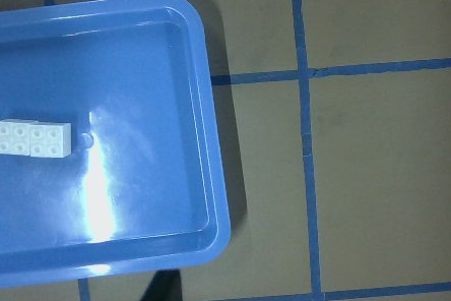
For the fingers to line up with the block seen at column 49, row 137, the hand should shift 24.7 centimetres left.
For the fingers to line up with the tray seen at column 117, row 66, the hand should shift 18.4 centimetres left.
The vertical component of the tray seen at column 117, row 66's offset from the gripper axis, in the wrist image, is 6.3 centimetres up.
